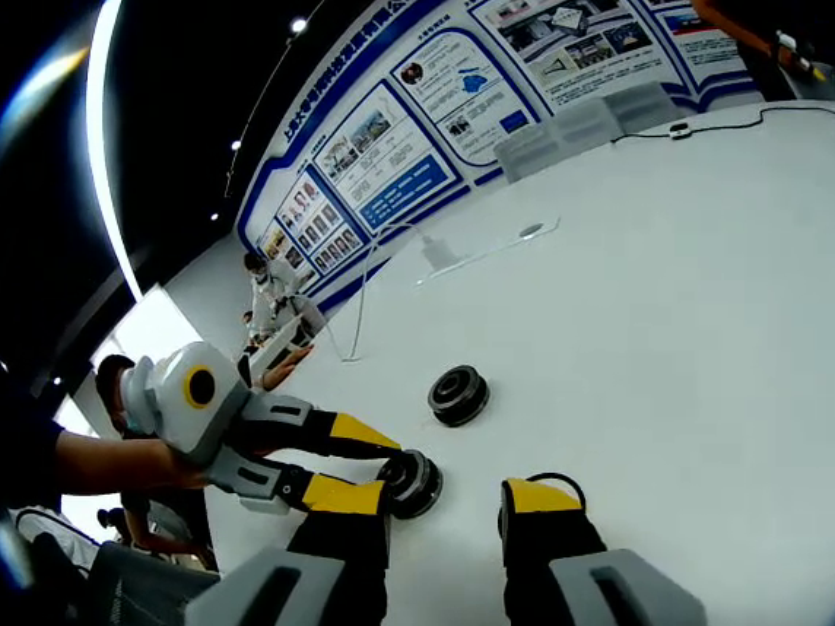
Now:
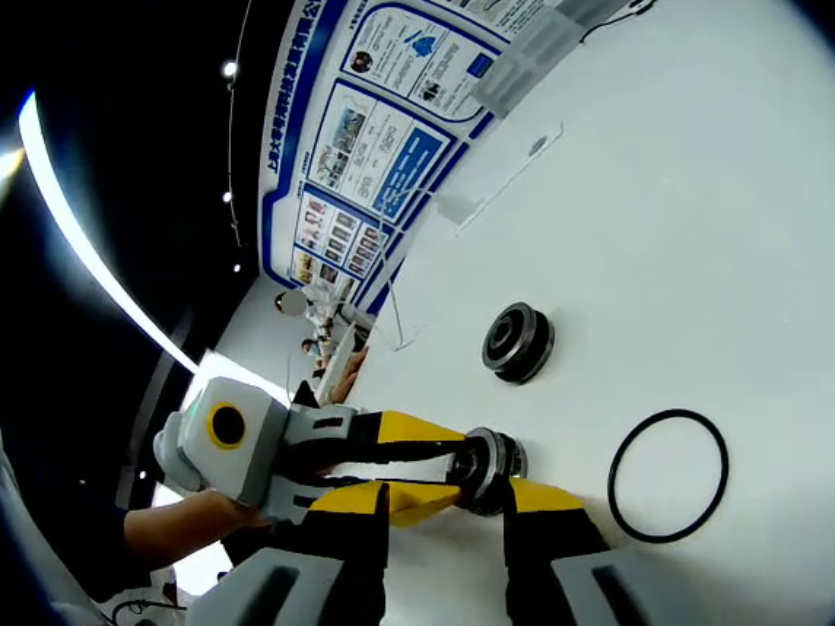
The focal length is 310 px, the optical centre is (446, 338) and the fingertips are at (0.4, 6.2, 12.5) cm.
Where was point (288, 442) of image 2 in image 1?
[244, 417]
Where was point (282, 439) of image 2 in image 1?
[239, 413]
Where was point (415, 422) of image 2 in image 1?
[363, 427]
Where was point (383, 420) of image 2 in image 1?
[336, 420]
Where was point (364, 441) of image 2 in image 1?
[313, 432]
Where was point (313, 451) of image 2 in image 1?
[264, 431]
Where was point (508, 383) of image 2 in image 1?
[442, 423]
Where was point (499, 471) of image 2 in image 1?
[420, 486]
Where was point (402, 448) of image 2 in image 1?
[345, 445]
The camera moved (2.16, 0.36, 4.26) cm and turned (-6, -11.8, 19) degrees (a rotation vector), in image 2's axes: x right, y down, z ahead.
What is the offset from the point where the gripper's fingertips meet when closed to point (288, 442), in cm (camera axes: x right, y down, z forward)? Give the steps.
Same point in image 1: (244, 417)
Lens distortion: too large to triangulate
Depth ≈ 16.9 cm
Right of the camera ≈ -10.0 cm
Down from the camera ≈ 6.6 cm
Offset = (right, down, depth) - fingertips = (-10.0, 6.6, 16.9) - (0.4, 6.2, 12.5) = (-10.4, 0.4, 4.4) cm
Between the fingers? no
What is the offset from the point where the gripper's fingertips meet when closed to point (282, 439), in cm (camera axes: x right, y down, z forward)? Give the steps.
Same point in image 1: (239, 413)
Lens distortion: too large to triangulate
Depth ≈ 17.0 cm
Right of the camera ≈ -10.5 cm
Down from the camera ≈ 6.5 cm
Offset = (right, down, depth) - fingertips = (-10.5, 6.5, 17.0) - (0.4, 6.2, 12.5) = (-10.9, 0.3, 4.5) cm
Between the fingers? no
